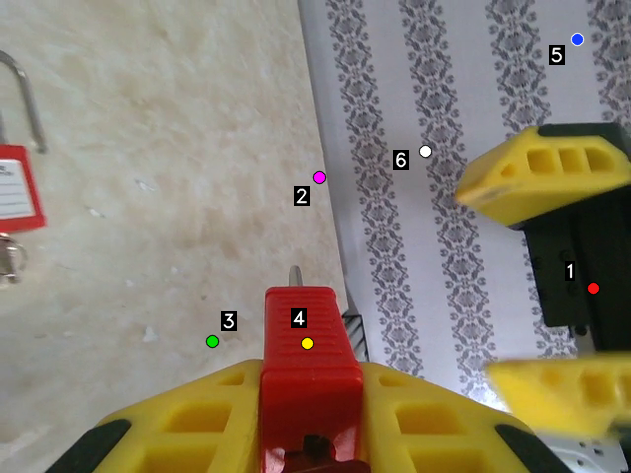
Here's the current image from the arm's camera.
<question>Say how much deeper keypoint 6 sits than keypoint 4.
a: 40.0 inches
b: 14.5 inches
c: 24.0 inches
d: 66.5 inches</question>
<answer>c: 24.0 inches</answer>
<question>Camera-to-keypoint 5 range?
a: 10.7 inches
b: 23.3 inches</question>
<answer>b: 23.3 inches</answer>
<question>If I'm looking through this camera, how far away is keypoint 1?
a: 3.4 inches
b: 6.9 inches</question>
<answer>b: 6.9 inches</answer>
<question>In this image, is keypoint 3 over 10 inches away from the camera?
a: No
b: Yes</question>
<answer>b: Yes</answer>
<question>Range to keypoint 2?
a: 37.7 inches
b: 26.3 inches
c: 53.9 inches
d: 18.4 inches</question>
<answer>b: 26.3 inches</answer>
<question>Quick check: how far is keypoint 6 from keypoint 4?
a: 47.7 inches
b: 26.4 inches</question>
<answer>b: 26.4 inches</answer>
